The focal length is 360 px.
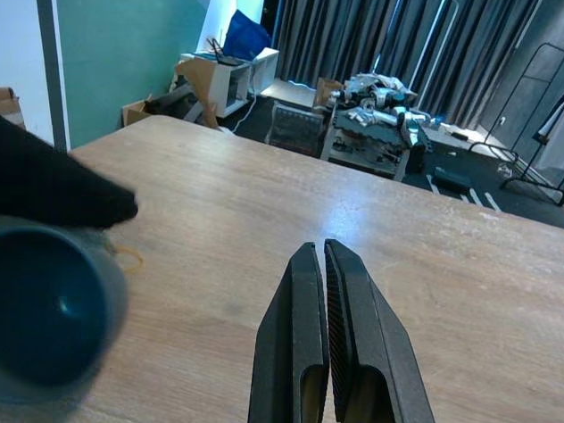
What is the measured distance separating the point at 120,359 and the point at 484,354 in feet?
0.978

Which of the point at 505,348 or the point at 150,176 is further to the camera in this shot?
the point at 150,176

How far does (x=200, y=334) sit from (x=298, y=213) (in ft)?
0.746

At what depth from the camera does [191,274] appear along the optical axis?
321 mm

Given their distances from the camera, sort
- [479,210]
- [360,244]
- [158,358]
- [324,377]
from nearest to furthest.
[324,377], [158,358], [360,244], [479,210]

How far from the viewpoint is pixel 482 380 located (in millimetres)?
292

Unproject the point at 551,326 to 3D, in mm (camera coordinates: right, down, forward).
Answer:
(281, 120, 376)

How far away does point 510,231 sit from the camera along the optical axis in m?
0.561

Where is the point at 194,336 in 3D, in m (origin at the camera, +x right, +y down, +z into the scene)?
(-0.064, 0.092, 0.265)

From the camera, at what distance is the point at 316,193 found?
0.523 meters

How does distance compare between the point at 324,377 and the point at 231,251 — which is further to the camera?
the point at 231,251

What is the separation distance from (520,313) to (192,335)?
1.123 ft

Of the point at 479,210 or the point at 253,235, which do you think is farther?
the point at 479,210

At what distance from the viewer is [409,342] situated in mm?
74

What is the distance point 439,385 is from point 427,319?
0.237 feet

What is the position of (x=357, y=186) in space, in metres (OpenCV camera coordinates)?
(0.122, -0.041, 0.579)

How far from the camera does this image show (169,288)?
0.986 ft

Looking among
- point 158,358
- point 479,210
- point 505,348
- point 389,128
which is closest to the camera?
point 158,358

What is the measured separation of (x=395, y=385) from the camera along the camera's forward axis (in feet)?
0.220

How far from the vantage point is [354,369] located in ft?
0.224

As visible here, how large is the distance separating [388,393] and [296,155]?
0.582 m

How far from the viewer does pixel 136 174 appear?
0.455m

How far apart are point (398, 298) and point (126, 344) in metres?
0.250
